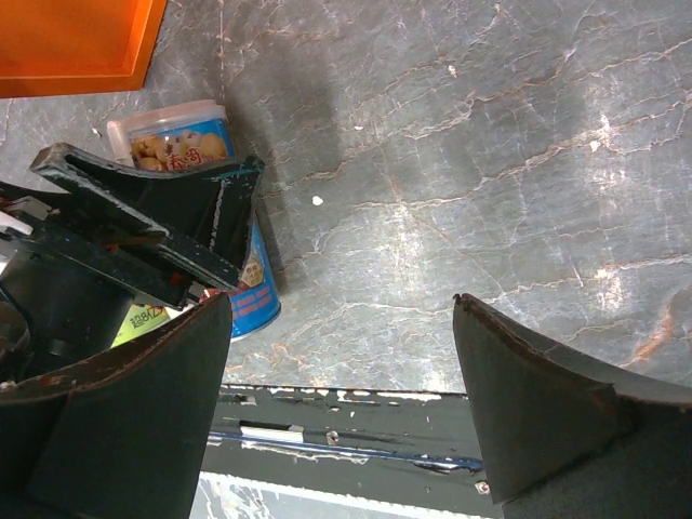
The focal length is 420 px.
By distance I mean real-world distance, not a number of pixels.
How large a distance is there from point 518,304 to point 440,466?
0.490 feet

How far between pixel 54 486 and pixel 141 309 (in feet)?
0.785

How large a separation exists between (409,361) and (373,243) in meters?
0.090

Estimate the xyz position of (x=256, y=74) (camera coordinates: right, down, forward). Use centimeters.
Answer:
(-5.4, -11.4, 25.7)

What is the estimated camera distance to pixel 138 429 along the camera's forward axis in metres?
0.084

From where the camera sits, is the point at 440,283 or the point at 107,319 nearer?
the point at 107,319

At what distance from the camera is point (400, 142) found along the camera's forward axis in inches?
9.41

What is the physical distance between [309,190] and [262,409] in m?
0.214

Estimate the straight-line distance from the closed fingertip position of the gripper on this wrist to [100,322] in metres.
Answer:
0.119

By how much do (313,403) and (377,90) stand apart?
0.247 m

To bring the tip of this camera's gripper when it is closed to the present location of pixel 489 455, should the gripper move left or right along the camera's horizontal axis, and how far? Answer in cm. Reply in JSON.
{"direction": "right", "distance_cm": 4.1}

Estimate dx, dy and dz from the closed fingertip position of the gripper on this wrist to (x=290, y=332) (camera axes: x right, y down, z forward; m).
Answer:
(-0.041, 0.039, 0.180)

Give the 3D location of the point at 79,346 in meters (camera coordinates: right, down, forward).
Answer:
(-0.117, 0.038, 0.184)

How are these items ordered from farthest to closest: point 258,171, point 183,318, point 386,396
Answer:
point 386,396, point 258,171, point 183,318

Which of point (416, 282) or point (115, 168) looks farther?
point (416, 282)

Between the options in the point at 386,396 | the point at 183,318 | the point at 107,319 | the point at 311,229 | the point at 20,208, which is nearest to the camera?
the point at 183,318

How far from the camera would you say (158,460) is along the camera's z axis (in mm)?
92

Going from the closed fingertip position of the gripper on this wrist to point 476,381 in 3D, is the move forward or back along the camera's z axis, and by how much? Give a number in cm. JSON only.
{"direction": "back", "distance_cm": 2.6}

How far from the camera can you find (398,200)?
0.831ft

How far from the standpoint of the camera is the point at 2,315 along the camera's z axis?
0.171 meters

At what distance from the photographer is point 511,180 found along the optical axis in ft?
0.736

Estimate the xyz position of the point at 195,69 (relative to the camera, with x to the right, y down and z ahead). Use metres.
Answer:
(-0.098, -0.124, 0.272)

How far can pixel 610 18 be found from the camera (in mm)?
183

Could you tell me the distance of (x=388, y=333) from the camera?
294 millimetres

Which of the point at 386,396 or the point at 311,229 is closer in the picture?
the point at 311,229

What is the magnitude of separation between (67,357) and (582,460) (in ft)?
0.637

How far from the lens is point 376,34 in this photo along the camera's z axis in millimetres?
222
